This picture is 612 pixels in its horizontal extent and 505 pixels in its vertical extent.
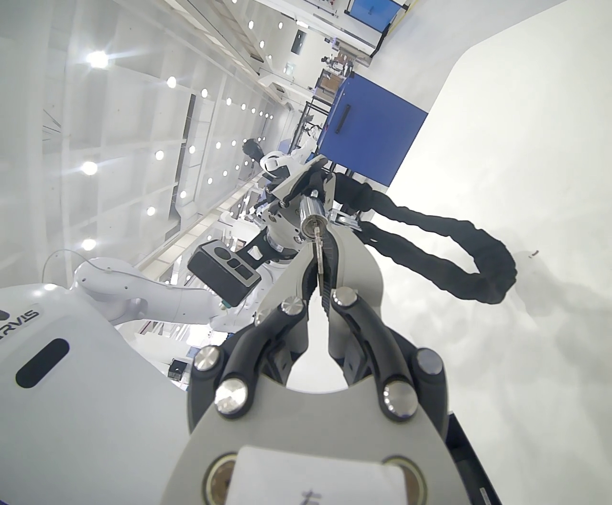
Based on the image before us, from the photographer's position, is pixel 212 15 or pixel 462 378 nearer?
pixel 462 378

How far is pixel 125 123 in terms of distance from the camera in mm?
3587

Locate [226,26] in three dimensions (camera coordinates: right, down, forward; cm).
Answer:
(-194.3, -497.5, 491.9)

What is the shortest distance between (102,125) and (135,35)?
1.471 m

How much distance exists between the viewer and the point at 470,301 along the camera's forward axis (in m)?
0.300

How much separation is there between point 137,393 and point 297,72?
769.1cm

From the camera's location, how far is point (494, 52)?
0.430 m

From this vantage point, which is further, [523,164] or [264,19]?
[264,19]

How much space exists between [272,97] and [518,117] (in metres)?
7.280

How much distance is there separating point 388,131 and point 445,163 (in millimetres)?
736

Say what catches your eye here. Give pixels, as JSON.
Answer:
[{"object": "small silver metal key", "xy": [320, 256]}]

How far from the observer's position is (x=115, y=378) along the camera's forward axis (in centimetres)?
30.9

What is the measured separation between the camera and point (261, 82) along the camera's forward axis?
6.280 m

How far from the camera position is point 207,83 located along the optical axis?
5.098 m

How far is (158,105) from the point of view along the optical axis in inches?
161.30

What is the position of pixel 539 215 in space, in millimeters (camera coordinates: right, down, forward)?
(271, -32, 260)

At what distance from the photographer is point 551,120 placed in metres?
0.281

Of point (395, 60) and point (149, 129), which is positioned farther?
point (149, 129)
